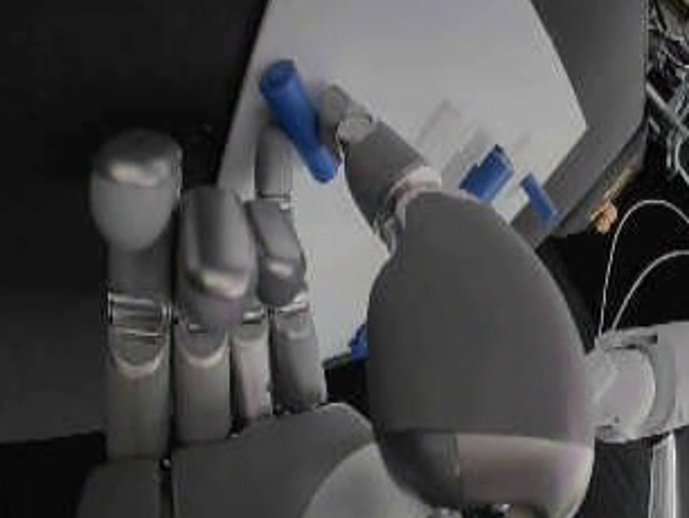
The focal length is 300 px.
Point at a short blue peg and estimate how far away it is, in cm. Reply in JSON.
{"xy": [298, 120], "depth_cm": 11.1}
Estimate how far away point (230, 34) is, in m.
0.096
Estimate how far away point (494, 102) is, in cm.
16.7
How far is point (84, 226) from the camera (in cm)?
11.8
